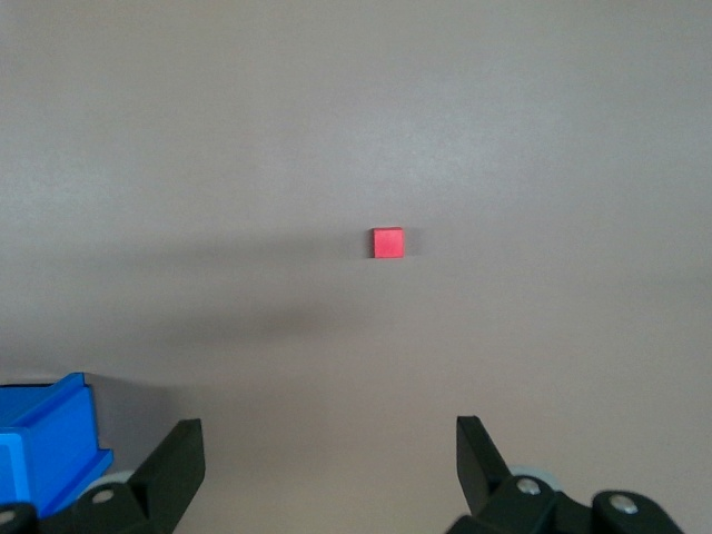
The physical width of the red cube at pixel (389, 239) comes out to 4 centimeters.
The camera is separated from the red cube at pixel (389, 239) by 52 centimeters.
